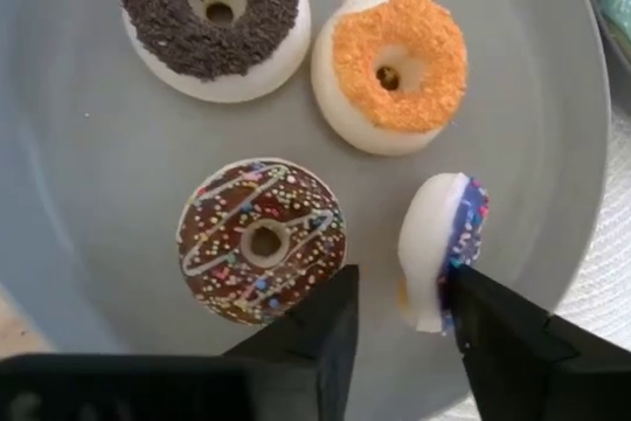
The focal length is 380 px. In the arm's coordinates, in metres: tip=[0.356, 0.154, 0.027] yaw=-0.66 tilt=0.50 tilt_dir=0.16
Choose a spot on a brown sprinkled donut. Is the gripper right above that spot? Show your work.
Brown sprinkled donut: pixel (240, 259)
Where the gripper would land: (393, 280)
Gap right in the image ≈ -0.042 m
Gap up in the image ≈ 0.008 m
Image right, in the arm's axes = (cos(yaw), sin(yaw)) = (cos(-0.66), sin(-0.66)) = (0.790, -0.613)
Image up, in the arm's axes = (-sin(yaw), cos(yaw)) = (0.613, 0.790)
Move = gap right · image right + gap up · image up = -0.042 · (0.790, -0.613) + 0.008 · (0.613, 0.790) = (-0.028, 0.032) m
Target = tip + move = (0.356, 0.154) + (-0.028, 0.032) = (0.328, 0.186) m
Length of the move = √((-0.028)² + 0.032²) = 0.043 m
Lined up (within 0.02 m)? 0.043 ≥ 0.02, so no
